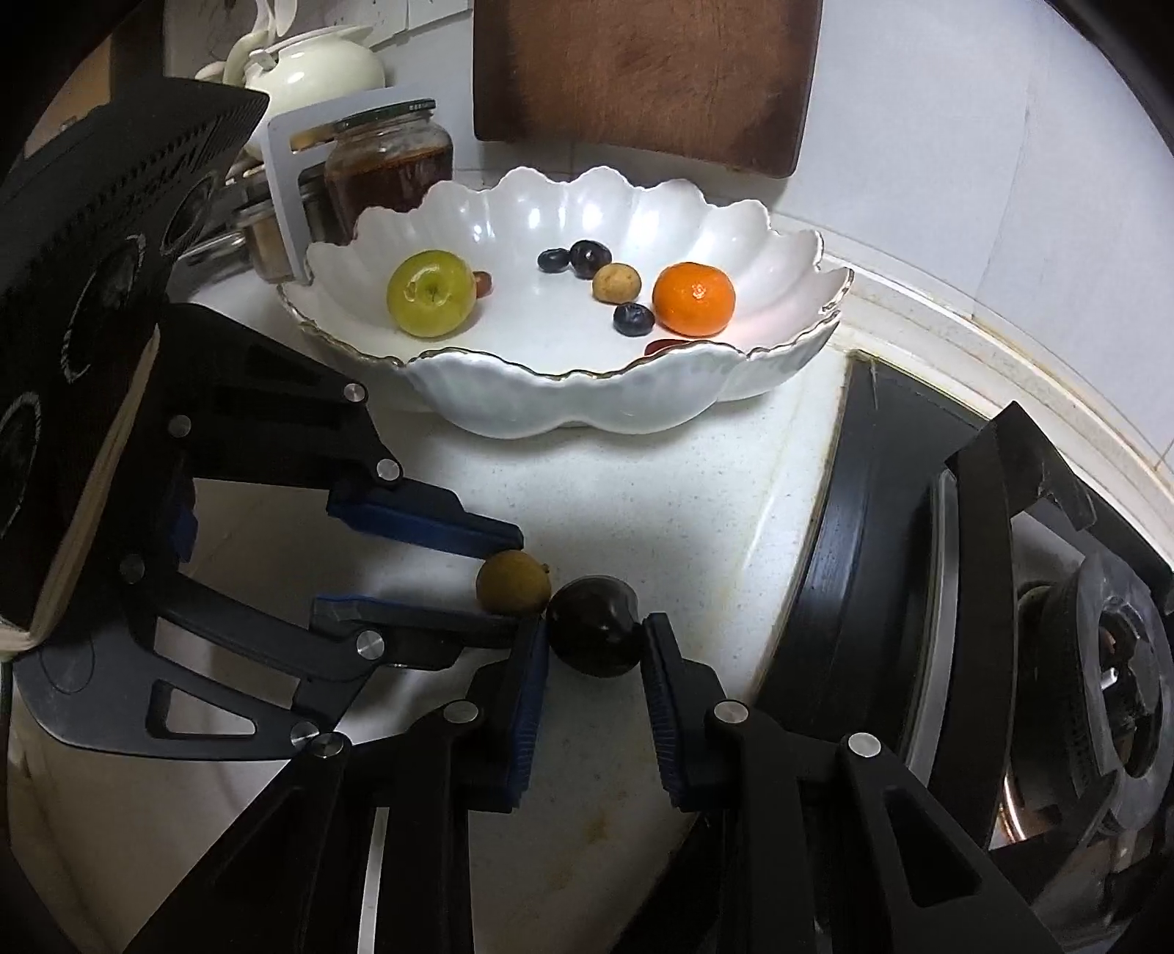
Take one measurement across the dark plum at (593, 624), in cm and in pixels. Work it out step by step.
True size ≈ 2.9 cm
Edges: (588, 575), (600, 677)
Size in the image = √((600 − 588)² + (677 − 575)²) = 103 px
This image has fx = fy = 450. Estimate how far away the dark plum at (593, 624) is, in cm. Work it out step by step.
Distance = focal length × true size ÷ size in the image = 450 × 2.9 ÷ 103 = 12.7 cm
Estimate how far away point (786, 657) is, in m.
0.129
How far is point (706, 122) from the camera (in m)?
0.208
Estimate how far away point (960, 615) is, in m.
0.105
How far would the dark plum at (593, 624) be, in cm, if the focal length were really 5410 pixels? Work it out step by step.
Distance = focal length × true size ÷ size in the image = 5410 × 2.9 ÷ 103 = 152.3 cm
